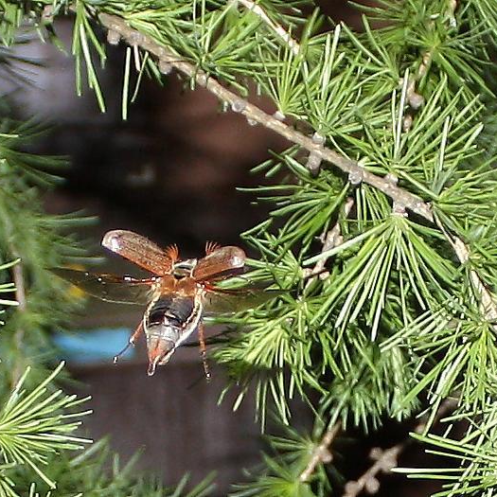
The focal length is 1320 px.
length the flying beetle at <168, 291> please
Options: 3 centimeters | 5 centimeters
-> 5 centimeters
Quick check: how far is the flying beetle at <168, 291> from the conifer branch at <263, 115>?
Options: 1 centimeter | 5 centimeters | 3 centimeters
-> 5 centimeters
